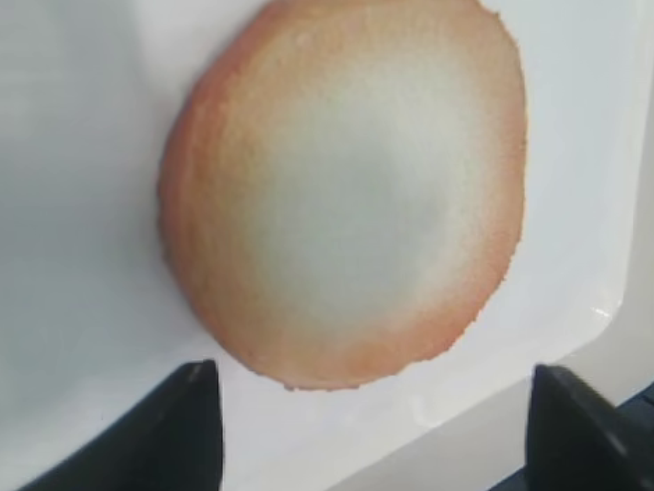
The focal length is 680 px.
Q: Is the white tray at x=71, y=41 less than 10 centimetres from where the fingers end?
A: yes
